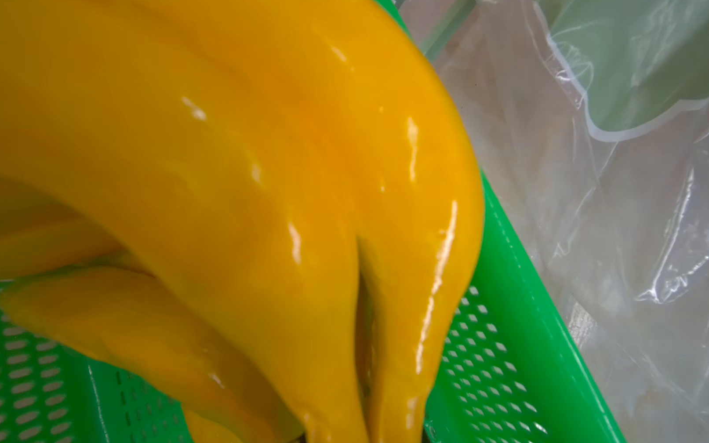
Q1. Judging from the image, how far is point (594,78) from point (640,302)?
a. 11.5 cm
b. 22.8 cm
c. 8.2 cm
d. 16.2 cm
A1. d.

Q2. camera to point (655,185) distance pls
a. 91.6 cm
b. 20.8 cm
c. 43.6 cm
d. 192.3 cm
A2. b.

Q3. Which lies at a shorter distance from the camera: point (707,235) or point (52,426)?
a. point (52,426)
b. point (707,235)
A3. a.

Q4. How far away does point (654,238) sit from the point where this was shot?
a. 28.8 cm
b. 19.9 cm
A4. b.

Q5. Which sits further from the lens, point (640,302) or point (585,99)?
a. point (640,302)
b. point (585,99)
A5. b.

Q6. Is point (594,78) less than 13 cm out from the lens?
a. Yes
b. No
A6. b.

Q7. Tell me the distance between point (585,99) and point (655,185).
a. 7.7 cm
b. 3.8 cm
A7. a.

